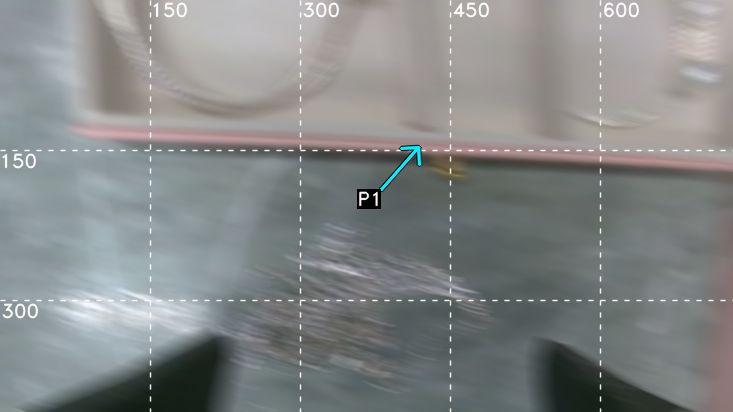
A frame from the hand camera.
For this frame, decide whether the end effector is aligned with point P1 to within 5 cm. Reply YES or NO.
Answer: YES
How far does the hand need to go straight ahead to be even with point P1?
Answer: approximately 6.0 cm
